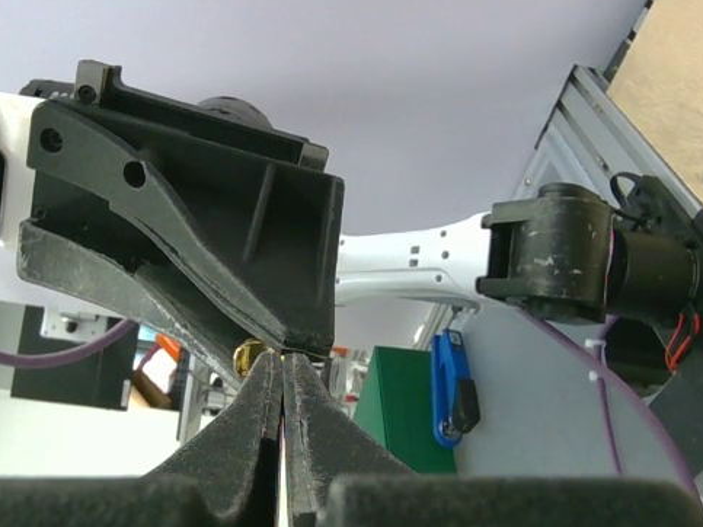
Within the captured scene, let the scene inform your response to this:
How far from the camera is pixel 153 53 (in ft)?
2.09

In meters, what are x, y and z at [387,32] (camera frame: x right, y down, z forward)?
(0.034, -0.228, 0.646)

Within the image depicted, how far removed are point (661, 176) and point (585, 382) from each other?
0.18 metres

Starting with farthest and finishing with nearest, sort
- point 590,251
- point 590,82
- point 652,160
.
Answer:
point 590,82, point 652,160, point 590,251

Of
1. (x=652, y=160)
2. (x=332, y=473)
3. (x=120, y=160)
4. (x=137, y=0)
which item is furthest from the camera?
(x=137, y=0)

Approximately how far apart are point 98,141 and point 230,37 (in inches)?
19.21

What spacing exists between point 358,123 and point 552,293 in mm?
362

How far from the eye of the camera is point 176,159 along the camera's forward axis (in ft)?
0.65

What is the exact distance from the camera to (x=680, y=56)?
54.1 centimetres

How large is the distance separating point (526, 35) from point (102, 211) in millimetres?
560

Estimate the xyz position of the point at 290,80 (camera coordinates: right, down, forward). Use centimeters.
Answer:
(-6.6, -19.0, 66.7)

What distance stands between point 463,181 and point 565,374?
263mm

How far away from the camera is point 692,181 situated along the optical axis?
50.5 centimetres

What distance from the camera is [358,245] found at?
0.53 metres

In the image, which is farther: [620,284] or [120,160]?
[620,284]

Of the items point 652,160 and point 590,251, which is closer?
point 590,251

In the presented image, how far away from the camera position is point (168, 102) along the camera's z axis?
0.701 ft

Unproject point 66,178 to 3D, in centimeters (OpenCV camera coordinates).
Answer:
(-9.0, -2.7, 19.2)

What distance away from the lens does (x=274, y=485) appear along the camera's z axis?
0.07 metres

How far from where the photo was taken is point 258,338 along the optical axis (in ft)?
0.51

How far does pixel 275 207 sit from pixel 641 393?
1.307 feet

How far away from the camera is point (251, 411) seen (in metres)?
0.10

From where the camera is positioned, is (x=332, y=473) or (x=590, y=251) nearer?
(x=332, y=473)
